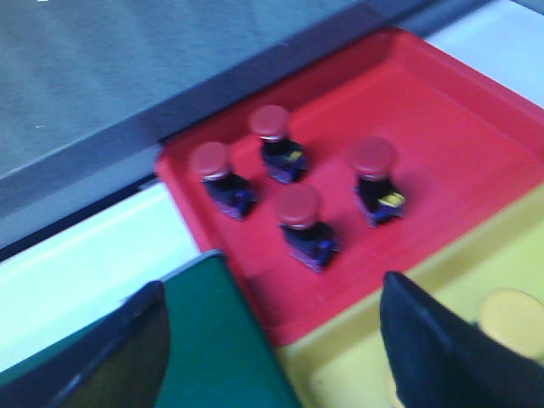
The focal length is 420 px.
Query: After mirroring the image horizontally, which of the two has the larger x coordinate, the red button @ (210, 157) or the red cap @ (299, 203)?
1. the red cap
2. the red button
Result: 2
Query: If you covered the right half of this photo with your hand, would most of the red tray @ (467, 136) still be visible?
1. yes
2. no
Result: 2
